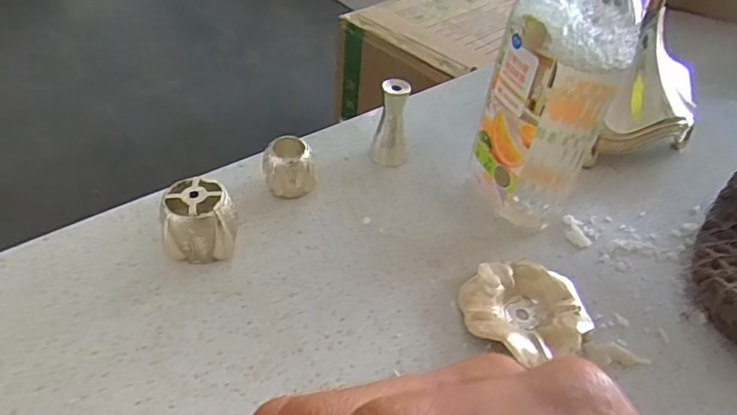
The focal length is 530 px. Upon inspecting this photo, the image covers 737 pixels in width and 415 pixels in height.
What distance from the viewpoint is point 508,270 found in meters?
0.300

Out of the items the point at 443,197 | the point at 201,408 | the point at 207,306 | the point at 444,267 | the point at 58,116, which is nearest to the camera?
the point at 201,408

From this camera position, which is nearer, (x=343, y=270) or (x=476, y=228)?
(x=343, y=270)

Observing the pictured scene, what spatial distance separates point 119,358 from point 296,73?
199.6 cm

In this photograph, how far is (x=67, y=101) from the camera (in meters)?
1.958

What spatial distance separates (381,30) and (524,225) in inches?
31.78

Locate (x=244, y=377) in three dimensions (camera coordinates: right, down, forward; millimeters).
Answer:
(-59, 80, 249)

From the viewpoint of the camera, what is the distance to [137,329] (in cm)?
26.4

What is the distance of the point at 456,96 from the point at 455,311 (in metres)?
0.221

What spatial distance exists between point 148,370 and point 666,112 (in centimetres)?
36.4

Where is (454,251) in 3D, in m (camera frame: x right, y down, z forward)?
(0.052, 0.027, 0.319)

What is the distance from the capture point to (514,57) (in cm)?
28.3

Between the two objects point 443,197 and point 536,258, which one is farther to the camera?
point 443,197

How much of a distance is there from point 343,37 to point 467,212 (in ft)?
2.687

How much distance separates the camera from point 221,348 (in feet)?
0.847

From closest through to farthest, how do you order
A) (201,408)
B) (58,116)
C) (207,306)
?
(201,408), (207,306), (58,116)

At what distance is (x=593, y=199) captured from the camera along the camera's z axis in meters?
0.363

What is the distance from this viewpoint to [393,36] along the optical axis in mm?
1030

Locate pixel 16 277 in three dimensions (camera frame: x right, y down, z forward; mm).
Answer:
(-187, 37, 279)

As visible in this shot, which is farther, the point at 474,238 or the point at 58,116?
the point at 58,116

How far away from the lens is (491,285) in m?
0.291

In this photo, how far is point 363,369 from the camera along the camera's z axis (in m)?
0.256
